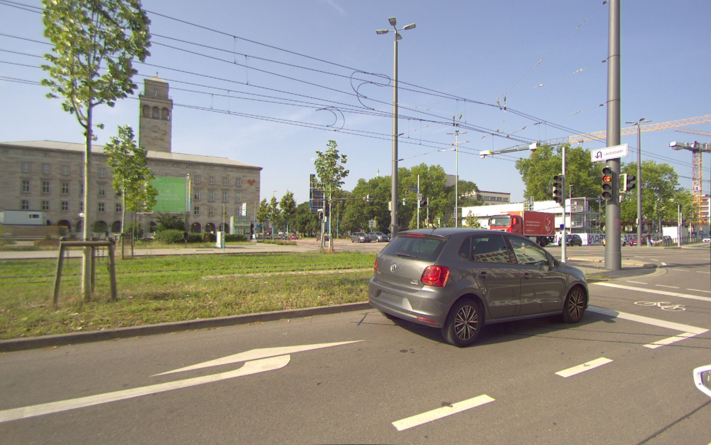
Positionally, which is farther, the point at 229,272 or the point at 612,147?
the point at 612,147

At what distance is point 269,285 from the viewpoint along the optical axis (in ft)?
24.9

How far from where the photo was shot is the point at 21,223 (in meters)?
72.9

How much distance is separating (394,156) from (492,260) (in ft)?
64.3

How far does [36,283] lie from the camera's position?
7.54 m

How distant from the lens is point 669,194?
256ft

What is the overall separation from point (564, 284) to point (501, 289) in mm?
1512

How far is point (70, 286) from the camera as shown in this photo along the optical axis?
24.2 feet

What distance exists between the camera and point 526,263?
17.3 feet

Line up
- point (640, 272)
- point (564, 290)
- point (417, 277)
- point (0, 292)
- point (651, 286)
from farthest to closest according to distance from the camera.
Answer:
point (640, 272) > point (651, 286) > point (0, 292) > point (564, 290) > point (417, 277)

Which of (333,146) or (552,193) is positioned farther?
(333,146)

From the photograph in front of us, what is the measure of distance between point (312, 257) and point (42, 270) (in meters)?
8.48

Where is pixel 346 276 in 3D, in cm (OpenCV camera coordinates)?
(-28, 119, 891)

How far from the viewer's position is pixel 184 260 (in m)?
13.1

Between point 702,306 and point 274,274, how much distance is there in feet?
29.4

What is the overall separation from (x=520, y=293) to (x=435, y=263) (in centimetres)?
146

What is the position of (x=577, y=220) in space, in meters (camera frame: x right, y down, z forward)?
(43.90, -0.94, 73.05)

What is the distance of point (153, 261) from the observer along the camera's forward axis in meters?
12.6

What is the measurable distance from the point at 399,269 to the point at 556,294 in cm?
265

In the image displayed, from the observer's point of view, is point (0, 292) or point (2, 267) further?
point (2, 267)

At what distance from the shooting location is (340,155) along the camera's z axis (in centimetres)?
2073

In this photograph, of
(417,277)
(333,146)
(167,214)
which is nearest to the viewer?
(417,277)

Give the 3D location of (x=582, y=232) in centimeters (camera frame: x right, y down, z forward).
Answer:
(4122, 129, 6701)
